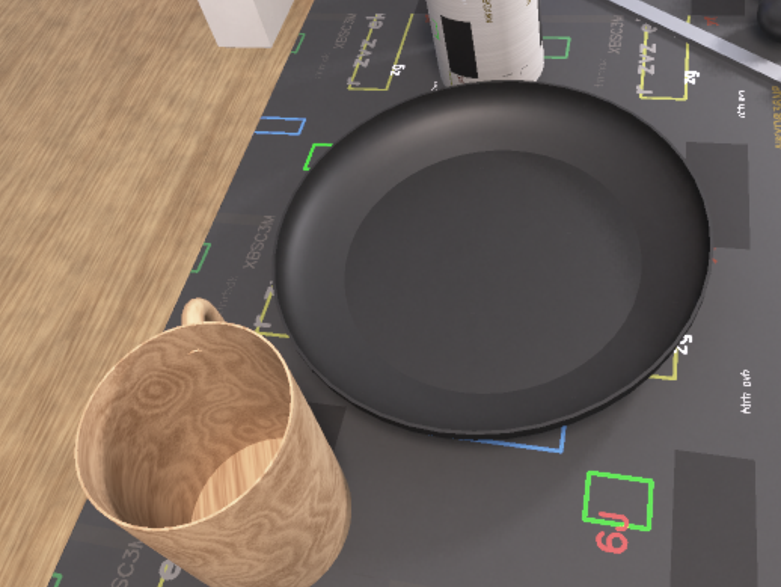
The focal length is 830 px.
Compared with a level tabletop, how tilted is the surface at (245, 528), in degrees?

approx. 89°

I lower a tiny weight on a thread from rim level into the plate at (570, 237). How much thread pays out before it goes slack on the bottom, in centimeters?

approx. 2.9 centimetres

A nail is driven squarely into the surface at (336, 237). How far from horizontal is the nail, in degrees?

approx. 71°

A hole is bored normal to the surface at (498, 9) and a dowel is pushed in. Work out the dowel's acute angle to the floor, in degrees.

approx. 0°

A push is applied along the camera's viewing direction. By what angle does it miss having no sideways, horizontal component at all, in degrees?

approx. 36°

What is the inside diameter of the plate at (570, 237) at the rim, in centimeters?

approx. 24.3 centimetres

